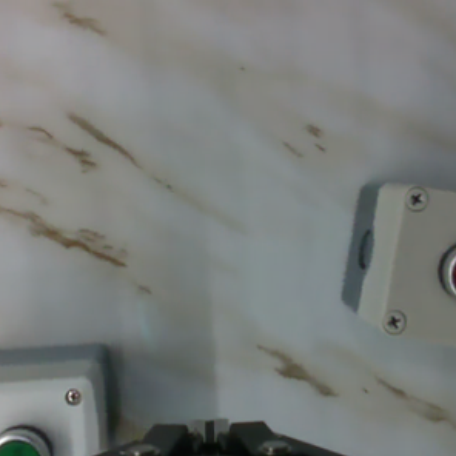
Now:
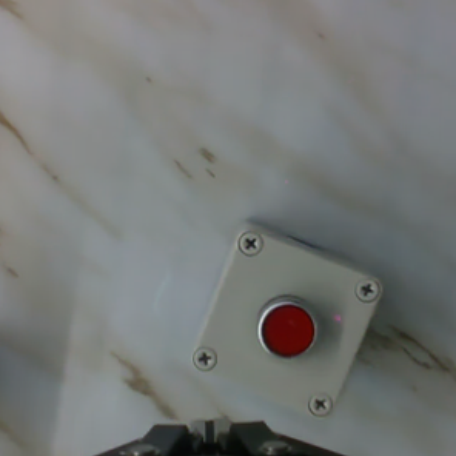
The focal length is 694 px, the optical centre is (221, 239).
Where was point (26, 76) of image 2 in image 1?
[120, 90]
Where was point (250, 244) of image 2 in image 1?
[416, 199]
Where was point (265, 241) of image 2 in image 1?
[430, 193]
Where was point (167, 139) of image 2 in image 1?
[271, 123]
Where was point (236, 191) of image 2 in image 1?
[349, 160]
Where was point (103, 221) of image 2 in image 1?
[225, 218]
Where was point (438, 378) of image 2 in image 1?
out of view
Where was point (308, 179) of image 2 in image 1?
[416, 133]
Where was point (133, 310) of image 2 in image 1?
[272, 299]
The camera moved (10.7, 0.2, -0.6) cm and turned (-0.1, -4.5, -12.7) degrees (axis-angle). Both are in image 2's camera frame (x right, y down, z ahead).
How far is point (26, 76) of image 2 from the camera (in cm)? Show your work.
Match in image 1: (120, 90)
Lens distortion: small
With the camera's turn undone = (120, 90) rotated by (0.1, 4.5, 12.7) degrees = (210, 77)
Disparity in x = 210 - 26 = 184 px
Pixels from centre = 210 - 221 = -11 px
Depth = (focal length * move right - pixels from centre * move ahead) / disparity = (694 * 10.7 - (-11) * (-0.6)) / 184 = (7425.8 - 6.6) / 184 = 7419.2 / 184 = 40.3 cm
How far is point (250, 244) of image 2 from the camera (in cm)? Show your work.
Match in image 1: (416, 199)
Lens distortion: small
With the camera's turn undone = (416, 199) rotated by (0.1, 4.5, 12.7) degrees = (480, 248)
Disparity in x = 480 - 250 = 230 px
Pixels from centre = 480 - 221 = 259 px
Depth = (focal length * move right - pixels from centre * move ahead) / disparity = (694 * 10.7 - 259 * (-0.6)) / 230 = (7425.8 - (-155.4)) / 230 = 7581.2 / 230 = 33.0 cm
